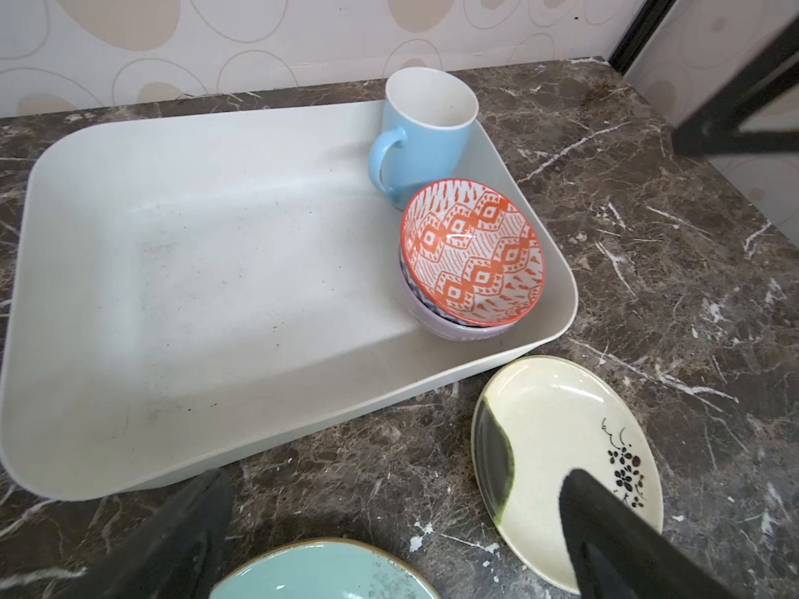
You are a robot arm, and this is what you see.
Operator: how far in front of the tool tip is the red-patterned bowl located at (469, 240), along the approach
Robot: Along the gripper's pointing direction, the red-patterned bowl lies ahead of the fingertips by 231 millimeters.
Operator: Say the depth of the small cream plate located at (553, 423).
Robot: From the viewpoint of this photo, the small cream plate located at (553, 423) is 280 millimeters away.
Operator: my fingertips and the round teal glazed plate located at (316, 568): how far apart?
Robot: The gap from the gripper tips to the round teal glazed plate located at (316, 568) is around 162 millimeters.
Operator: How far to the left or right of where the gripper is pointing is the red-patterned bowl?
Robot: Relative to the jaws, the side-to-side position of the red-patterned bowl is 70 millimeters right.
